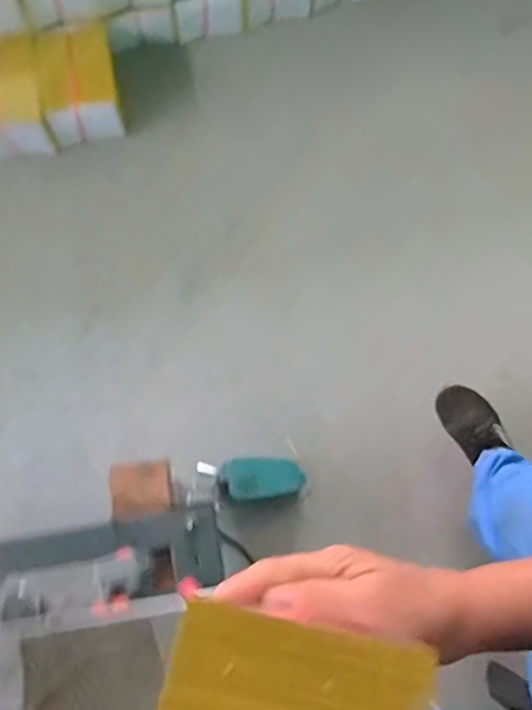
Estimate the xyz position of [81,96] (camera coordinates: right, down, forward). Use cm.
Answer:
(-39.8, -55.5, 135.2)

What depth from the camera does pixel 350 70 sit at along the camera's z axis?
5.100 feet

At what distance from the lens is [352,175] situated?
1.58m

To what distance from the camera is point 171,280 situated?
1.39 metres

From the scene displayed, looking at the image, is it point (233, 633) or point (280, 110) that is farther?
point (280, 110)

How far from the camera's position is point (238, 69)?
148.1 cm

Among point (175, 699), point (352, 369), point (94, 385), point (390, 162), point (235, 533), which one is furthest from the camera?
point (390, 162)

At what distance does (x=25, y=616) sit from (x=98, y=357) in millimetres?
886

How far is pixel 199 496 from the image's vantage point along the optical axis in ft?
3.37

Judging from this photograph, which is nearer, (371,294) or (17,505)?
(17,505)

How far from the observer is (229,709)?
0.27 m

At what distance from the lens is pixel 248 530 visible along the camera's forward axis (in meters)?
1.17

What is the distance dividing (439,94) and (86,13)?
0.88 meters

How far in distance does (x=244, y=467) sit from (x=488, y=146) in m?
1.10

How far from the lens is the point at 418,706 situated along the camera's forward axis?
0.865 feet

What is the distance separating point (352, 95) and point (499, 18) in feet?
1.31

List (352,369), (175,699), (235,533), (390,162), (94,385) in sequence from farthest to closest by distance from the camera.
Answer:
1. (390,162)
2. (352,369)
3. (94,385)
4. (235,533)
5. (175,699)

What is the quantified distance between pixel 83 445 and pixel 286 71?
0.99 metres

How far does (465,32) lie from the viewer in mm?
1585

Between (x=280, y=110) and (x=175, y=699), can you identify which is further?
(x=280, y=110)

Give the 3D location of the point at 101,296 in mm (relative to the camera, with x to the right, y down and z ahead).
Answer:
(-358, -126, 1343)

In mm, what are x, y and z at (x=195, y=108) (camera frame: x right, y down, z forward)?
(-163, -566, 1455)

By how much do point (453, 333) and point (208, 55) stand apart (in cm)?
85.2
